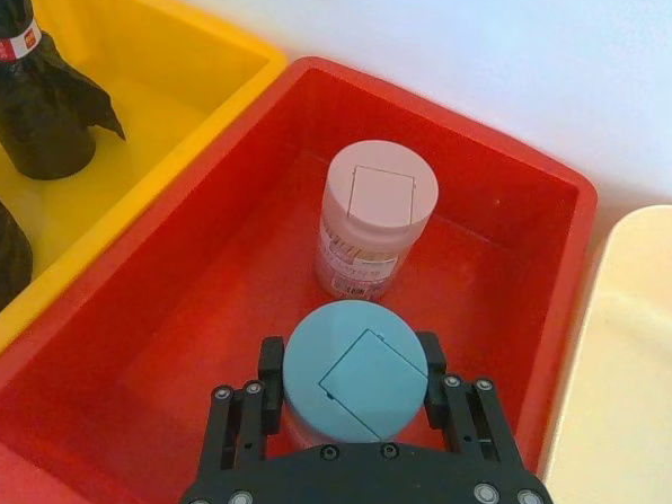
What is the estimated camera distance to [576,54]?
0.204 m

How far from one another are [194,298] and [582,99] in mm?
223

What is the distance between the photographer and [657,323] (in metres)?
0.267

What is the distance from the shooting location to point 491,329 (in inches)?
9.60

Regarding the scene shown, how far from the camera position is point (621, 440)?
0.767 ft

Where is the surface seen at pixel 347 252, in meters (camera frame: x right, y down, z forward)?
(0.005, 0.000, 0.206)

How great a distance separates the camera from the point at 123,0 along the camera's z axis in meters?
0.270

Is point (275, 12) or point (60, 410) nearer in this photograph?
point (60, 410)

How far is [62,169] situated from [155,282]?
11.8 cm

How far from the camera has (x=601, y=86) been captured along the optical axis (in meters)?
0.209

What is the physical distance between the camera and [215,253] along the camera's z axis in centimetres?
25.0

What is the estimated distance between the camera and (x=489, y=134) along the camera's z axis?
0.794 ft

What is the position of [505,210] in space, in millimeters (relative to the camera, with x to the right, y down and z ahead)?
(99, -24, 259)

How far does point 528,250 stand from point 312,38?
178mm

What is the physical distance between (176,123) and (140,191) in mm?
130

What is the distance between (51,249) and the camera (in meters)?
0.243

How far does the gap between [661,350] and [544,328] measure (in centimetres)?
13.8

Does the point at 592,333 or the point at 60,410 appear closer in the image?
the point at 60,410

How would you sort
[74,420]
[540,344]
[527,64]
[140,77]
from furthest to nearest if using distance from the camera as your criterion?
1. [140,77]
2. [527,64]
3. [74,420]
4. [540,344]

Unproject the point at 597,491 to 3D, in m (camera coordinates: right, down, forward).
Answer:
(0.131, 0.120, 0.220)

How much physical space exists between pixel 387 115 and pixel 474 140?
50 millimetres

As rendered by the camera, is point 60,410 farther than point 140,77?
No

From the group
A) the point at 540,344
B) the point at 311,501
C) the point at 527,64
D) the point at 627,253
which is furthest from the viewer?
the point at 627,253
